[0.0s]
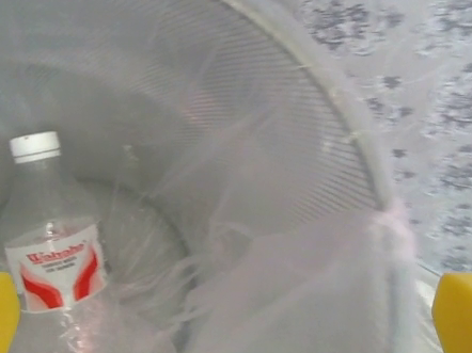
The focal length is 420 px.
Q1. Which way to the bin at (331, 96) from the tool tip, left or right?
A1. right

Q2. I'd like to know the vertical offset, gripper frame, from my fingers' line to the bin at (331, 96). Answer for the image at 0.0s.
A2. up by 0.5 cm

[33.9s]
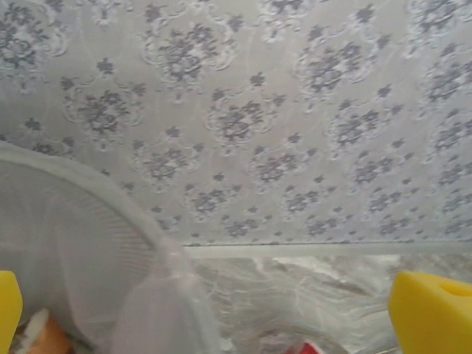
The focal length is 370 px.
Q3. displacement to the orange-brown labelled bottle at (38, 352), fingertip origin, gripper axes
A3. left by 13.1 cm, down by 20.0 cm, forward by 12.7 cm

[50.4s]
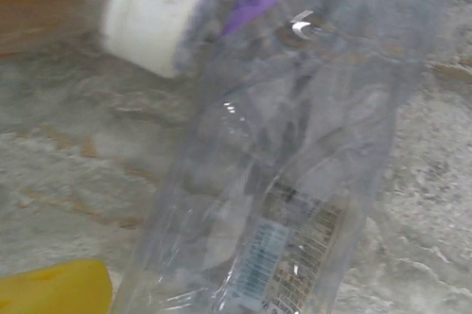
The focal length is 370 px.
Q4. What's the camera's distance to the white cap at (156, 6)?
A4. approx. 8.3 cm

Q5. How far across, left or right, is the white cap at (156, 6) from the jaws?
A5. left by 3.1 cm

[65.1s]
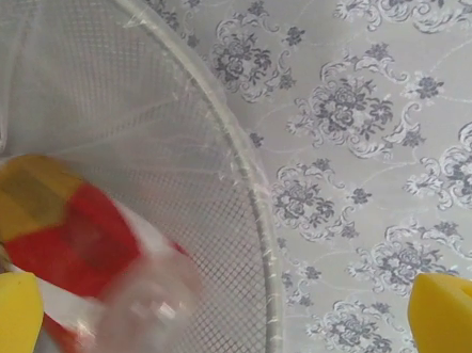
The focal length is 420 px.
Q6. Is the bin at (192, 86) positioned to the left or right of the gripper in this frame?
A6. left

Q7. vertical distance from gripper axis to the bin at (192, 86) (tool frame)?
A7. up by 0.5 cm

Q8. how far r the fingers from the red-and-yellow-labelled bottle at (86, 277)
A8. approx. 10.5 cm

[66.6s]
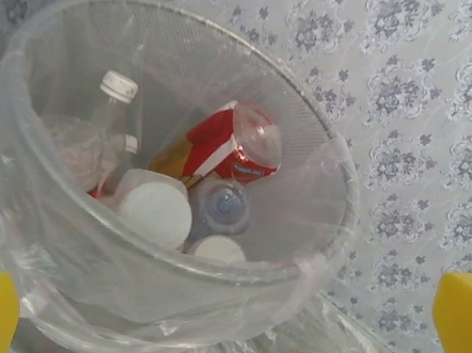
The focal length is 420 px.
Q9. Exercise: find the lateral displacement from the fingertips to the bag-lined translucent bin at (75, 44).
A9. left by 11.7 cm

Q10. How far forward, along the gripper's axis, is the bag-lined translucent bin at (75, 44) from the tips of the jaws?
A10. approx. 25.9 cm

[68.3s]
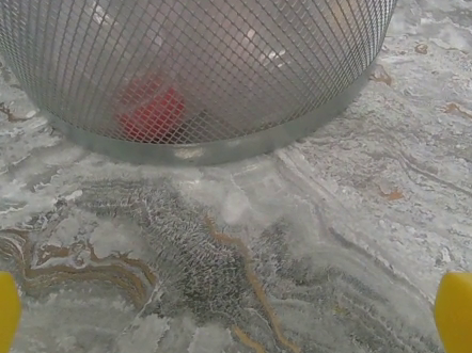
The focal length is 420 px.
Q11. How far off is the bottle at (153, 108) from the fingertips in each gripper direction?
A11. left by 2.9 cm, up by 1.0 cm, forward by 8.8 cm

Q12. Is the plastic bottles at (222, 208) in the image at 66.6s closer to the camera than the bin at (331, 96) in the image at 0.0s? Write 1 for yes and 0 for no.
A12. 0

